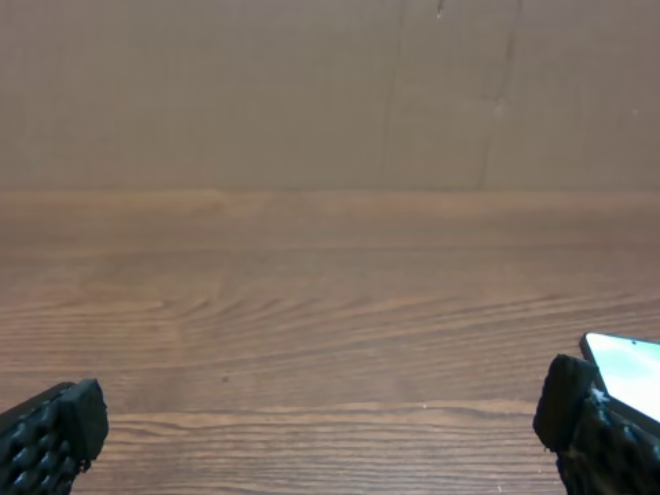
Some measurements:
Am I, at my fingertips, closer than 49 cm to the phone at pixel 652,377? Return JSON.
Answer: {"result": true}
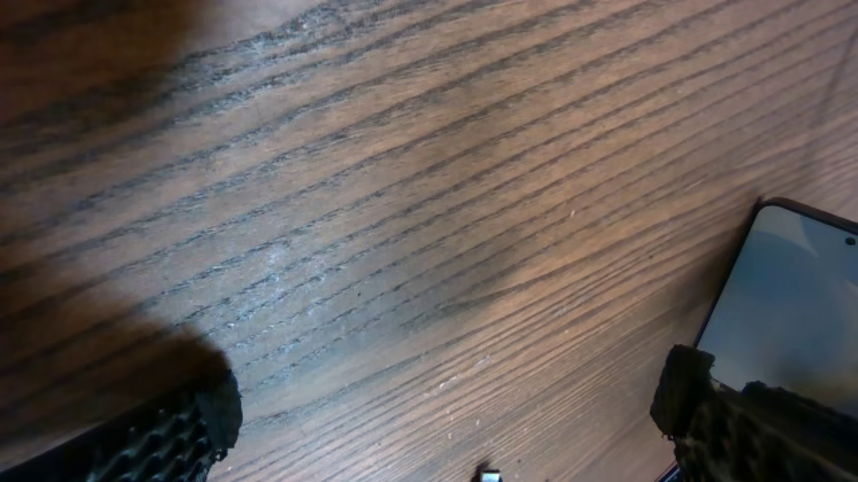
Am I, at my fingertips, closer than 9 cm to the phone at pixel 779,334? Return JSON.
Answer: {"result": false}
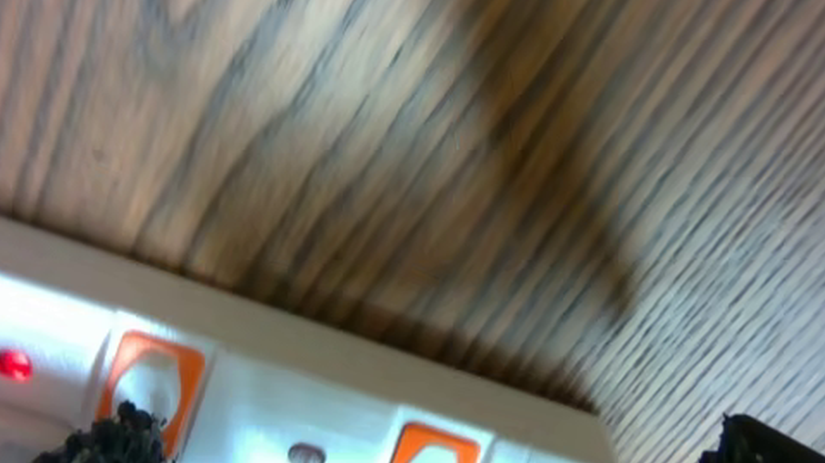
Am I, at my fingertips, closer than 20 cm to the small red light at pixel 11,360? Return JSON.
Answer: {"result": true}
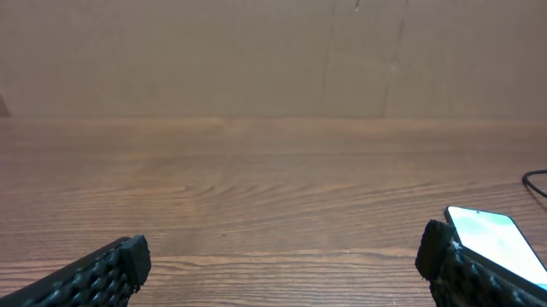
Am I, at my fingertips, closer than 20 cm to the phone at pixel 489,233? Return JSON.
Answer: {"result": false}
